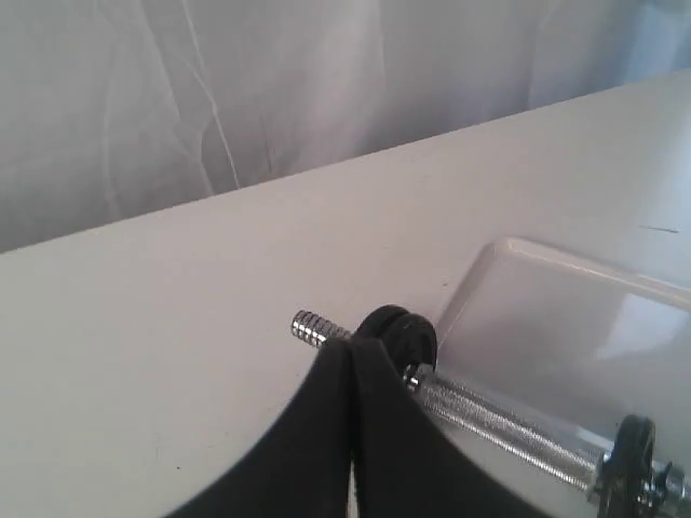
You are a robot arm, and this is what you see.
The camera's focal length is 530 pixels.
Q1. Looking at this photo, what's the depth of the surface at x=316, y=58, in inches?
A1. 25.7

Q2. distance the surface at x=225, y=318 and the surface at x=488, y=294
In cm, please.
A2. 25.1

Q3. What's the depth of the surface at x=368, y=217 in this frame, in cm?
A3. 61.3

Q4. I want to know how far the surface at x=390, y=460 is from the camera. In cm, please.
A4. 7.1

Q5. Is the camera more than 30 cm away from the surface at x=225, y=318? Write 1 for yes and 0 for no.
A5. 1

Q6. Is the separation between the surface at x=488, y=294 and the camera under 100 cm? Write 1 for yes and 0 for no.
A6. 1

